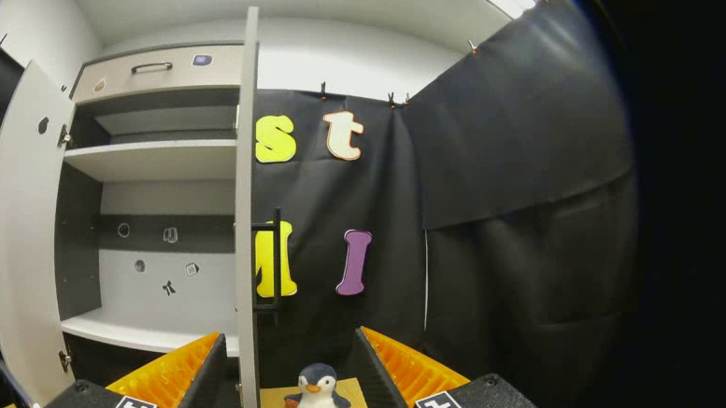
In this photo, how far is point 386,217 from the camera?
122.6cm

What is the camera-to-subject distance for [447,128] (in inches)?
45.45

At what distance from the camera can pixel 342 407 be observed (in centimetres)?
53.3

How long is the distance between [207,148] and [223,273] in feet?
1.478

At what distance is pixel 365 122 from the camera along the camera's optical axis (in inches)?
51.25

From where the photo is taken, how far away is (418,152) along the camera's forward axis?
132.2cm

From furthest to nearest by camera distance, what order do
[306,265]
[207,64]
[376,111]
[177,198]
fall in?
[376,111], [306,265], [177,198], [207,64]

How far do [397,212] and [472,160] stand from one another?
435mm

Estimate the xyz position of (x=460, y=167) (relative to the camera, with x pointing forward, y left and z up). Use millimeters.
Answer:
(1098, -411, 176)

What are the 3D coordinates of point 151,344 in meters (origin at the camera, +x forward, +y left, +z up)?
(0.373, 0.402, -0.318)

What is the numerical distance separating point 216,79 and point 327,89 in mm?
859

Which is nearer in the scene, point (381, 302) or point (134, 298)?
point (134, 298)

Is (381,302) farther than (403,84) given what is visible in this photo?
No

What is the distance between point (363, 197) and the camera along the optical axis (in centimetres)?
119.4

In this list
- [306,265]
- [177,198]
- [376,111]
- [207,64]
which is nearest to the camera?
[207,64]

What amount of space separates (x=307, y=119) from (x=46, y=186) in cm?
103.5

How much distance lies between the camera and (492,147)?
941mm

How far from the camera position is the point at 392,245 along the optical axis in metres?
1.213

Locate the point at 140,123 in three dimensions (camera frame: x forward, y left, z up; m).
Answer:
(0.618, 0.631, 0.310)

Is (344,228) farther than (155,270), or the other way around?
(344,228)

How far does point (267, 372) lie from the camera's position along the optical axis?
887 mm

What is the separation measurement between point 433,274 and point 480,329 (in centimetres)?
37.1

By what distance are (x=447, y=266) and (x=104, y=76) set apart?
1406mm
